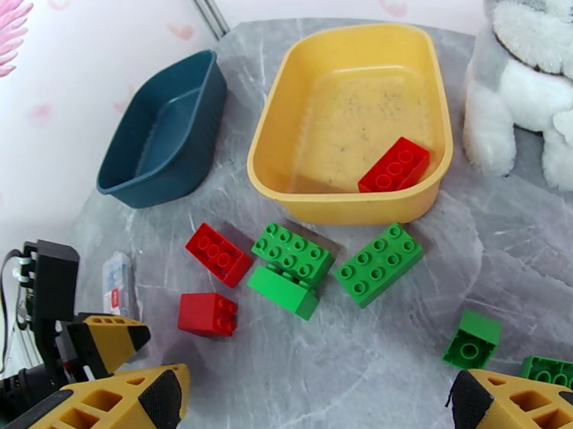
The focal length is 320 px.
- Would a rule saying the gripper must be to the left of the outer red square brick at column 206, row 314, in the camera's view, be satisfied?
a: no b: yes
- a
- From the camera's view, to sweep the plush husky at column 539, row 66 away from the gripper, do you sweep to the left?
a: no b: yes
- a
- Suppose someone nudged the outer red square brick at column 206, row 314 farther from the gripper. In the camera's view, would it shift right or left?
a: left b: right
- a
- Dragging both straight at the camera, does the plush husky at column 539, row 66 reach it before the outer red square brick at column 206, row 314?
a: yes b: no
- a
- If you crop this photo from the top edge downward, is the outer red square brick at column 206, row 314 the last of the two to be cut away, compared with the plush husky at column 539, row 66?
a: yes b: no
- a
